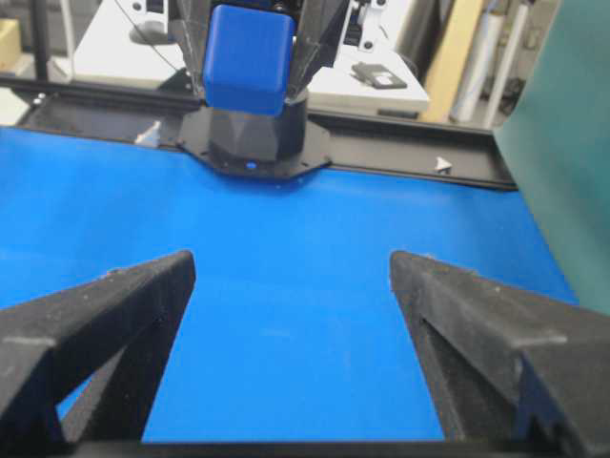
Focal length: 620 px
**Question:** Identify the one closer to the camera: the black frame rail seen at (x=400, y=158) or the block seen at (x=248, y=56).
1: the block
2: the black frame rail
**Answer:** 1: the block

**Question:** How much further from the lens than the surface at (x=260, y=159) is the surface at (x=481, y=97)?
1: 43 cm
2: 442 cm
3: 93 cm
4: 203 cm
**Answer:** 4: 203 cm

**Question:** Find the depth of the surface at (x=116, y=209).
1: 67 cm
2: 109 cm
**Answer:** 1: 67 cm

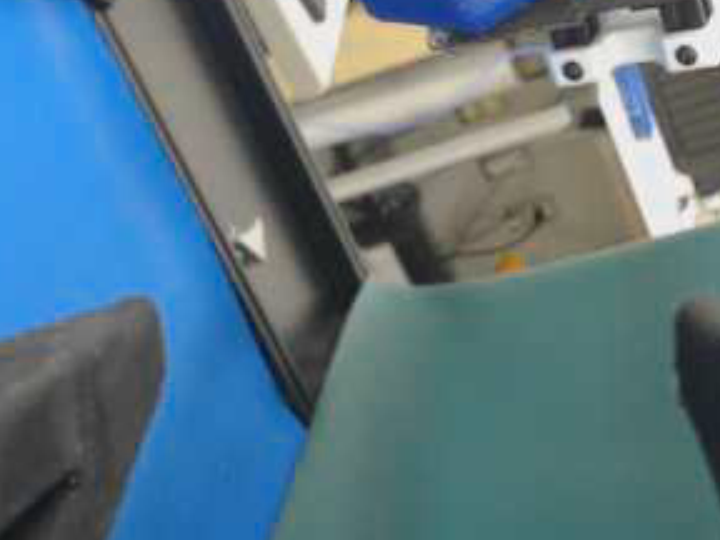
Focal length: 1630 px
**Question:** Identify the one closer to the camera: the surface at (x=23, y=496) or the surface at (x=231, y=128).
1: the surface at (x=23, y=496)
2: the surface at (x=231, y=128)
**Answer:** 1: the surface at (x=23, y=496)

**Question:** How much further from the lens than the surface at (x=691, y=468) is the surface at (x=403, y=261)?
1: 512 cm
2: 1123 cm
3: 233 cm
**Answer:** 3: 233 cm

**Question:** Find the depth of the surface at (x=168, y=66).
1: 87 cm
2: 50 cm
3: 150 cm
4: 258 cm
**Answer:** 1: 87 cm

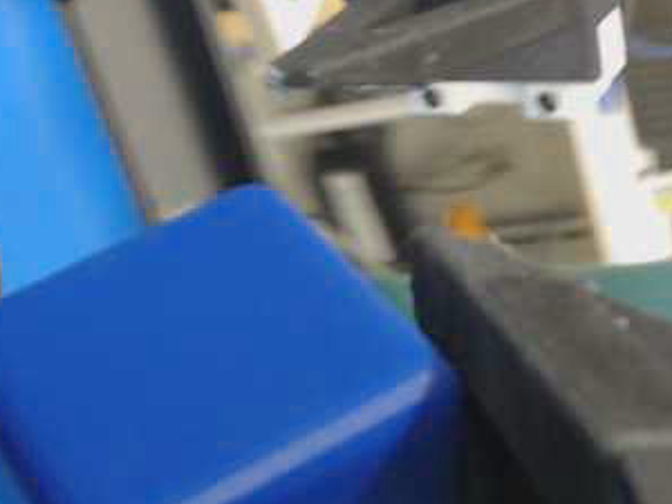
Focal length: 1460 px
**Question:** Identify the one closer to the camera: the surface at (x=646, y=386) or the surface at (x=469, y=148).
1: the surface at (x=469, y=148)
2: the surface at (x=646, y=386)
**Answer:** 2: the surface at (x=646, y=386)

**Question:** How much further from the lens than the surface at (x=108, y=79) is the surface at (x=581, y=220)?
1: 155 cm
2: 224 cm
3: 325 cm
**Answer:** 2: 224 cm

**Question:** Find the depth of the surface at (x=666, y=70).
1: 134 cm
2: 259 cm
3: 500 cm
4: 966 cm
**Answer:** 2: 259 cm

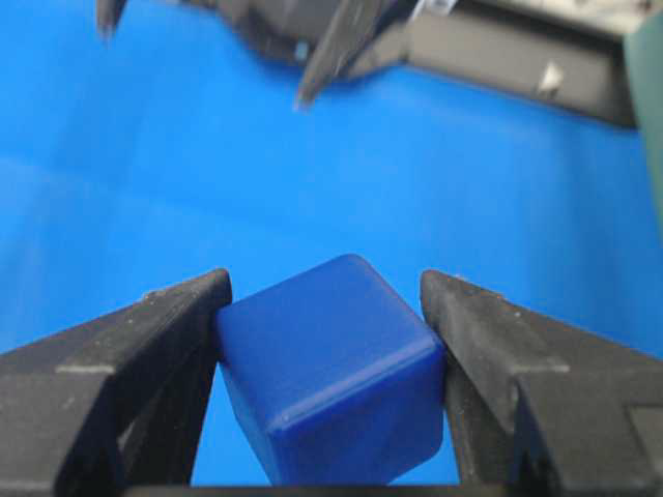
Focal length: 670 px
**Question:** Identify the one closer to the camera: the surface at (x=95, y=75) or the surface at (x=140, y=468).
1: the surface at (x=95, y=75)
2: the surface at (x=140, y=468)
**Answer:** 2: the surface at (x=140, y=468)

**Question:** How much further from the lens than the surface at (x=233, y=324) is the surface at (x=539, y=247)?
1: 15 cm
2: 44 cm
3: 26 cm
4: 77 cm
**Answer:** 2: 44 cm

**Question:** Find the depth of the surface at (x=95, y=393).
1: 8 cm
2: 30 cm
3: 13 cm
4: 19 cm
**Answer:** 1: 8 cm

